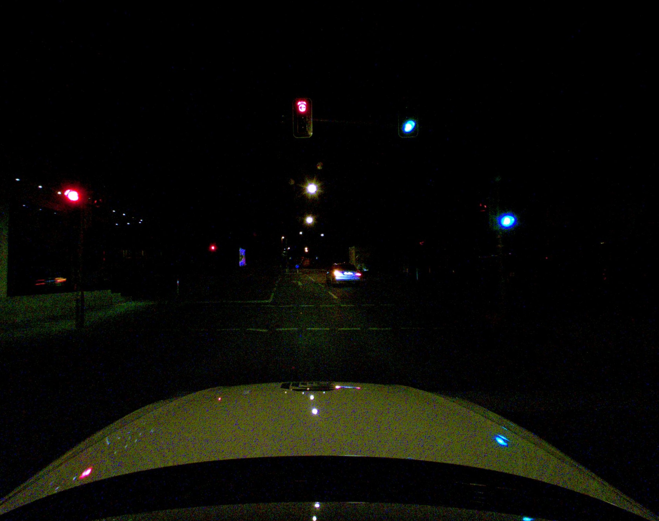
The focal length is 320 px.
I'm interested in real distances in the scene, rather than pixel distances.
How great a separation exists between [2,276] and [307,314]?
23.7 ft

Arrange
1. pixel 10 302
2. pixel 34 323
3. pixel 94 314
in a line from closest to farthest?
pixel 10 302 < pixel 34 323 < pixel 94 314

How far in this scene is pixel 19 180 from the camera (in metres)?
6.11

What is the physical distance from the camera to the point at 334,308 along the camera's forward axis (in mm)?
10577

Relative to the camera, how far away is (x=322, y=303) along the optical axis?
11.8m

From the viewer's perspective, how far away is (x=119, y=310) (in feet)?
31.1

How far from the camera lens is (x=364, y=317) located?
8.80 meters

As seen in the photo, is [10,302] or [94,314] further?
[94,314]

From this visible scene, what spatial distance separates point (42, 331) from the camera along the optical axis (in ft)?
21.4

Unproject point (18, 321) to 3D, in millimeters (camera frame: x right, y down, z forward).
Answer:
(-7232, 1403, 7016)

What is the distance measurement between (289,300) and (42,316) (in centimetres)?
762

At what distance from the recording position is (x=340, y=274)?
62.9 feet

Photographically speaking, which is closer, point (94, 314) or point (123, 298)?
point (94, 314)

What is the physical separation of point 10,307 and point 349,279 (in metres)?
14.8

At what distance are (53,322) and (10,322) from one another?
31.5 inches

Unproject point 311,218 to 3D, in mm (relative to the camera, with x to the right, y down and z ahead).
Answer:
(-2688, -6210, 48742)

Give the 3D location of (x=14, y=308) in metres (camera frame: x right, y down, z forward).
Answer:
(-7.24, 1.10, 6.92)

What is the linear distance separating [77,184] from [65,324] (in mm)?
3941

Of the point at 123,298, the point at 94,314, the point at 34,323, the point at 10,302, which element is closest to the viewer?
the point at 10,302

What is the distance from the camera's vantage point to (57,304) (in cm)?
818

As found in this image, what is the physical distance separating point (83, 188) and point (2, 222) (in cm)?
246

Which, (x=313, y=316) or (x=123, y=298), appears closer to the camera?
(x=313, y=316)

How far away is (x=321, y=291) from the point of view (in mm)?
16670
